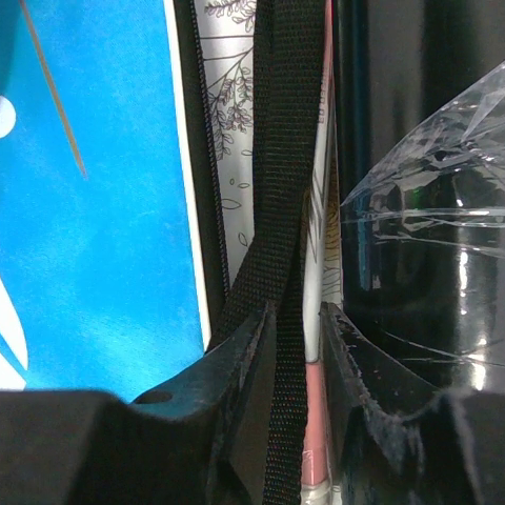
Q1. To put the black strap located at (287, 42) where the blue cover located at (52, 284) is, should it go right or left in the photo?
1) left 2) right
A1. 1

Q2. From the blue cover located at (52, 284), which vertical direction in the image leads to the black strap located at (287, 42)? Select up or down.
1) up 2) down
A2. 1

